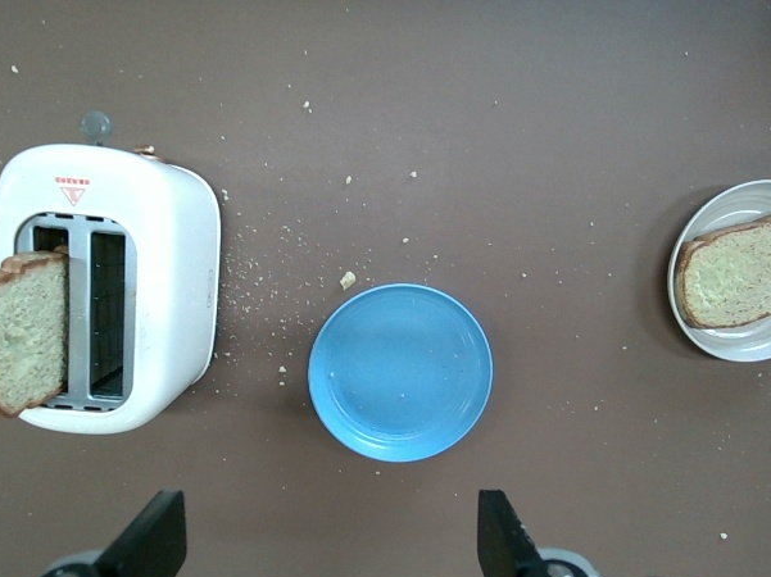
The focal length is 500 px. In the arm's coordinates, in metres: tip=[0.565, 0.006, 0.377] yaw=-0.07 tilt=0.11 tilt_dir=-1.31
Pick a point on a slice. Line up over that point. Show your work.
Slice: at (14, 314)
Where the gripper would land: (342, 309)
Error right in the picture ≈ -0.214 m
Error up in the picture ≈ 0.034 m
Picture right, in the arm's axes = (cos(yaw), sin(yaw)) = (cos(-0.07), sin(-0.07)) = (0.998, -0.070)
Picture up, in the arm's axes = (-sin(yaw), cos(yaw)) = (0.070, 0.998)
Move = error right × picture right + error up × picture up = -0.214 × (0.998, -0.070) + 0.034 × (0.070, 0.998) = (-0.211, 0.049) m
New position = tip + move = (0.565, 0.006) + (-0.211, 0.049) = (0.354, 0.055) m
Distance to move = √((-0.211)² + 0.049²) = 0.217 m
Lined up before the move (within 0.02 m)? 0.217 ≥ 0.02, so no
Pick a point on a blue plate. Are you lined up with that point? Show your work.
Blue plate: at (402, 355)
Where the gripper would land: (342, 309)
Error right in the picture ≈ 0.064 m
Error up in the picture ≈ -0.057 m
Picture right, in the arm's axes = (cos(yaw), sin(yaw)) = (cos(-0.07), sin(-0.07)) = (0.998, -0.070)
Picture up, in the arm's axes = (-sin(yaw), cos(yaw)) = (0.070, 0.998)
Move = error right × picture right + error up × picture up = 0.064 × (0.998, -0.070) + (-0.057) × (0.070, 0.998) = (0.060, -0.061) m
New position = tip + move = (0.565, 0.006) + (0.060, -0.061) = (0.625, -0.055) m
Distance to move = √(0.060² + (-0.061)²) = 0.086 m
Lined up (within 0.02 m)? 0.086 ≥ 0.02, so no
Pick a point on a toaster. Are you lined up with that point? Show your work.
Toaster: at (134, 217)
Where the gripper would land: (342, 309)
Error right in the picture ≈ -0.148 m
Error up in the picture ≈ 0.096 m
Picture right, in the arm's axes = (cos(yaw), sin(yaw)) = (cos(-0.07), sin(-0.07)) = (0.998, -0.070)
Picture up, in the arm's axes = (-sin(yaw), cos(yaw)) = (0.070, 0.998)
Move = error right × picture right + error up × picture up = -0.148 × (0.998, -0.070) + 0.096 × (0.070, 0.998) = (-0.141, 0.106) m
New position = tip + move = (0.565, 0.006) + (-0.141, 0.106) = (0.424, 0.112) m
Distance to move = √((-0.141)² + 0.106²) = 0.176 m
Lined up (within 0.02 m)? 0.176 ≥ 0.02, so no
